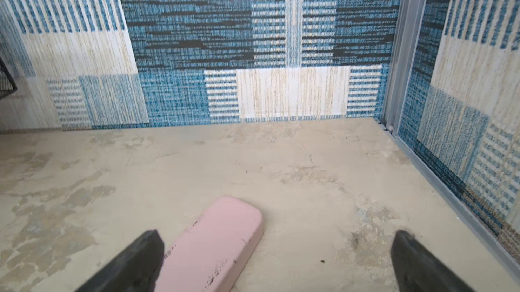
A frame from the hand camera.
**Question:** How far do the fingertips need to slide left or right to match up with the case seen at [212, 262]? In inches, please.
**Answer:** Left 2.4 in

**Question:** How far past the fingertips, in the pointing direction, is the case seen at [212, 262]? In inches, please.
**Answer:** ~3.2 in

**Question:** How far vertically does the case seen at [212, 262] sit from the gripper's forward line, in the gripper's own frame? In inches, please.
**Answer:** Down 5.3 in

